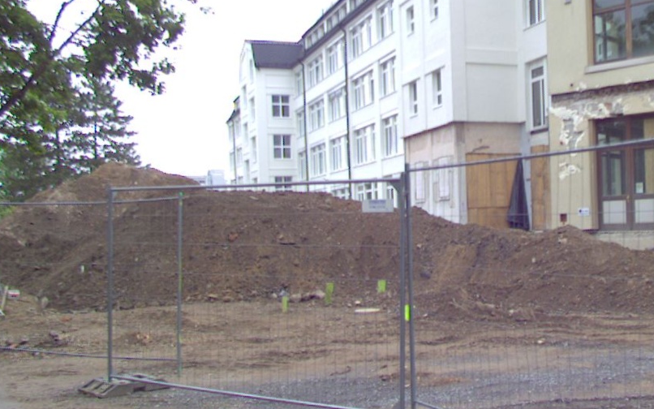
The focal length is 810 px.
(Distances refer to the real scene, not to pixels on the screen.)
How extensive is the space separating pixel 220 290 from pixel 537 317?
275 inches

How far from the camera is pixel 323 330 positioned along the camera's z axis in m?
12.4

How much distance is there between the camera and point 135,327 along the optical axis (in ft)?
46.0

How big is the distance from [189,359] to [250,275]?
22.9 ft

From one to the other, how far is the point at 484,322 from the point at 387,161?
147 feet

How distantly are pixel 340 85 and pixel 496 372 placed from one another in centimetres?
5871

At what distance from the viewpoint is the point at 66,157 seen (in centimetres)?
7844

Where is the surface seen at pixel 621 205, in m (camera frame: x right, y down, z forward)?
(9.32, 0.02, 24.71)

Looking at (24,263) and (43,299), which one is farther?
(24,263)

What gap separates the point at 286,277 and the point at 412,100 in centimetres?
2742

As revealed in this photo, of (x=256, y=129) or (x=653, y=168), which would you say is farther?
(x=256, y=129)

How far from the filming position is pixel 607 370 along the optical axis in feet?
27.6

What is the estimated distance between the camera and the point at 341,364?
9.65m

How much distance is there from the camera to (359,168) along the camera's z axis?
62720 mm

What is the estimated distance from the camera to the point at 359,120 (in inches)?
2450

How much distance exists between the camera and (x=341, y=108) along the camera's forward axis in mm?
67101

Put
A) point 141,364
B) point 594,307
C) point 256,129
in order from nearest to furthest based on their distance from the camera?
point 141,364, point 594,307, point 256,129

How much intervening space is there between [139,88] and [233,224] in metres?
3.48

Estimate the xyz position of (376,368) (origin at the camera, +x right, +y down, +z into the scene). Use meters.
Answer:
(0.59, 1.87, 9.39)

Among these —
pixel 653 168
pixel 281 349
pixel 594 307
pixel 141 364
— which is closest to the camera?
pixel 141 364

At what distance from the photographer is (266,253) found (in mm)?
17692

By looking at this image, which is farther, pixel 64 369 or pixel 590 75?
pixel 590 75

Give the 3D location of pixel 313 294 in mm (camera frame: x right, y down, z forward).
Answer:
(-241, 1797, 16714)
